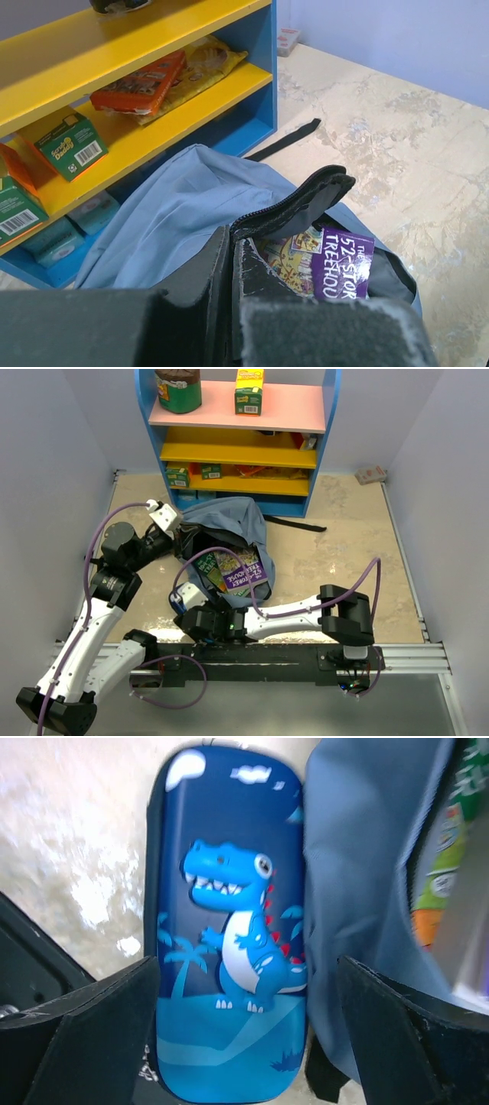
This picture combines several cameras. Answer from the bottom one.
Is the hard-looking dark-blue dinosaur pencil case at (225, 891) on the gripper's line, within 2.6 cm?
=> yes
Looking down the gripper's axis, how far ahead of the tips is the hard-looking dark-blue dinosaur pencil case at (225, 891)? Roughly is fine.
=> Roughly 4 cm.
